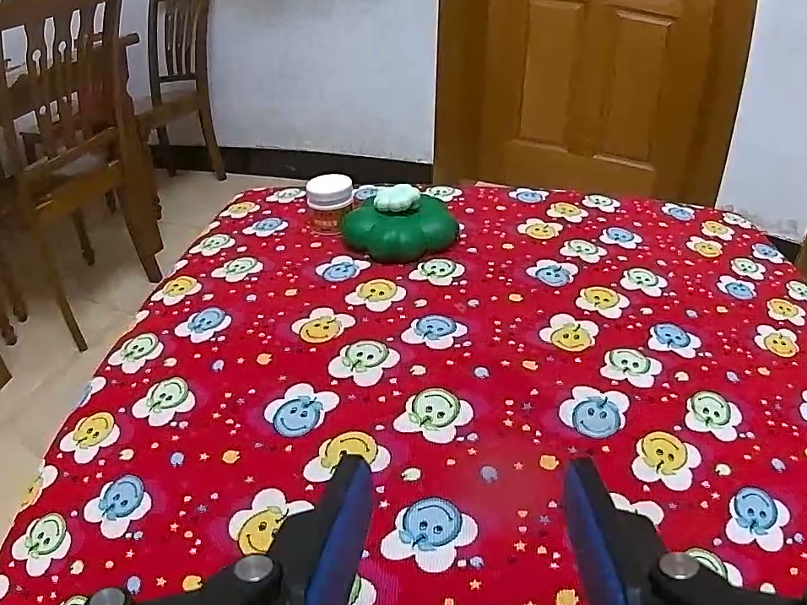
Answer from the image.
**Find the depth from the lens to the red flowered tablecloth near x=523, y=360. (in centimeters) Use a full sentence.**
Relative to the camera, the red flowered tablecloth near x=523, y=360 sits at a depth of 30.7 cm.

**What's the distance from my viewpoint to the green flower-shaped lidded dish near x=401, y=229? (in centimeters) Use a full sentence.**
The green flower-shaped lidded dish near x=401, y=229 is at a depth of 39.4 cm.

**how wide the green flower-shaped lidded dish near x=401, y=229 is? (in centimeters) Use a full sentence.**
The green flower-shaped lidded dish near x=401, y=229 is roughly 8.8 cm across.

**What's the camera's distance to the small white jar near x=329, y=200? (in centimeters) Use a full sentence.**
Looking through the camera, the small white jar near x=329, y=200 is about 41.1 cm away.

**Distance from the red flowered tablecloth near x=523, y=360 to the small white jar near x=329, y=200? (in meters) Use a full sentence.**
The vector from the small white jar near x=329, y=200 to the red flowered tablecloth near x=523, y=360 has a length of 0.222 m.

